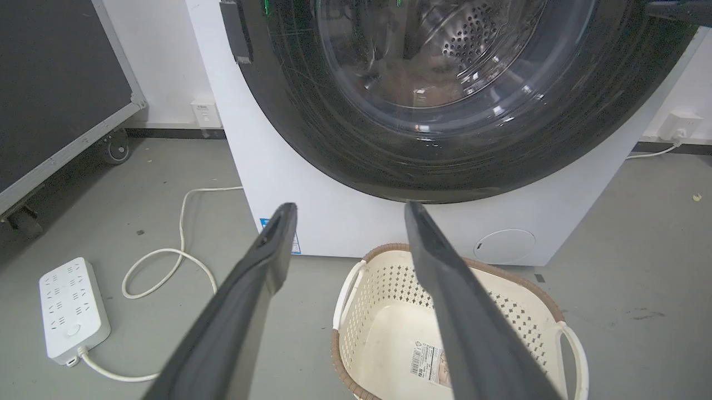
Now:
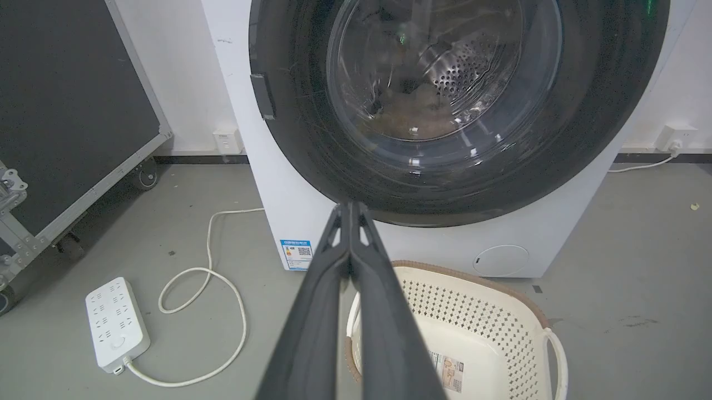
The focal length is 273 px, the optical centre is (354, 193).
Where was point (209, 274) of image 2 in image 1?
[180, 256]
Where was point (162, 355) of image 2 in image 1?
[122, 345]
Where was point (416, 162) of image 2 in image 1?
[418, 127]
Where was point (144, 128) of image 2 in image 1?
[114, 95]
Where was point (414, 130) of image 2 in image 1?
[419, 92]
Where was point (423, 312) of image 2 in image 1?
[417, 301]
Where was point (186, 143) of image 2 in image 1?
[161, 115]
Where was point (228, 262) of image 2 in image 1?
[203, 243]
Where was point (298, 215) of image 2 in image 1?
[280, 190]
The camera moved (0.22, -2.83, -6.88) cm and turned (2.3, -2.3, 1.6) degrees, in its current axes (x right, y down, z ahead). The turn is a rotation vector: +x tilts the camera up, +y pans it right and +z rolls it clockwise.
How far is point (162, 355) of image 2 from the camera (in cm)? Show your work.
In image 1: (122, 345)
Lens distortion: too large to triangulate
Estimated depth ≈ 56.1 cm
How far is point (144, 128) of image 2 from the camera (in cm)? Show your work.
In image 1: (114, 95)
Lens distortion: too large to triangulate
Estimated depth ≈ 96.8 cm
